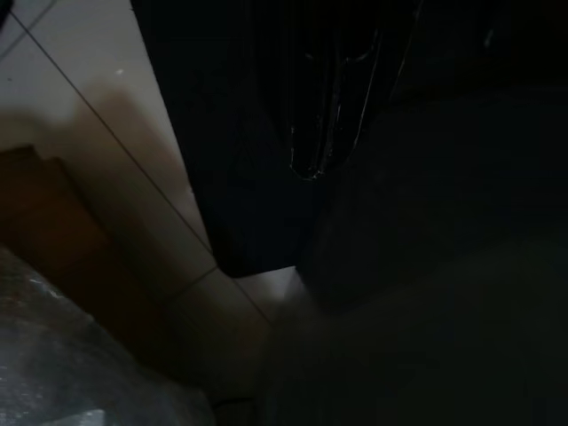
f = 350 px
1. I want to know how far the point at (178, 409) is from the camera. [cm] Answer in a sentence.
Along the camera's viewing axis, the point at (178, 409) is 49.4 centimetres out.
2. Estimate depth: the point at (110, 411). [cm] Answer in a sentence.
The point at (110, 411) lies at roughly 41.3 centimetres from the camera.
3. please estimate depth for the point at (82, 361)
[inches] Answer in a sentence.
From the lens, the point at (82, 361) is about 16.6 inches away.
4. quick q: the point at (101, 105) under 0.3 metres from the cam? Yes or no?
no
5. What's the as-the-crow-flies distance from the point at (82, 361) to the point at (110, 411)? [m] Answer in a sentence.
The vector from the point at (82, 361) to the point at (110, 411) has a length of 0.068 metres.
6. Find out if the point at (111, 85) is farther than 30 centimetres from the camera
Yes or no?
yes
